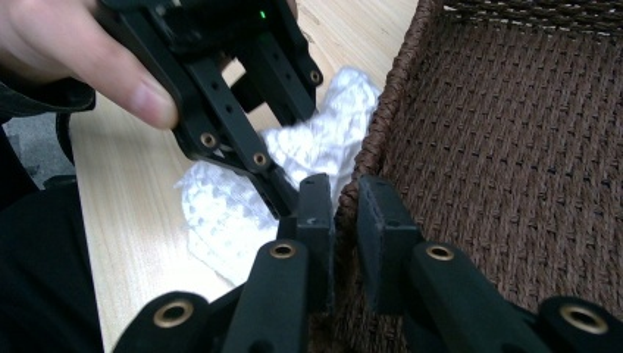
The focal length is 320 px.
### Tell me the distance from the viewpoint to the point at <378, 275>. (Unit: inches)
3.0 in

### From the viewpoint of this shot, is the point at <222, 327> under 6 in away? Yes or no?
yes

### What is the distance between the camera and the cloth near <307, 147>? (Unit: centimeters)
13.5 cm

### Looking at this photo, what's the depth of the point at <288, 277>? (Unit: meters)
0.061 m

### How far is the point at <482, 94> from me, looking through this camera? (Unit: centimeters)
26.2 cm

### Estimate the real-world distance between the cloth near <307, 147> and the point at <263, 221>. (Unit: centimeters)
4.8 cm

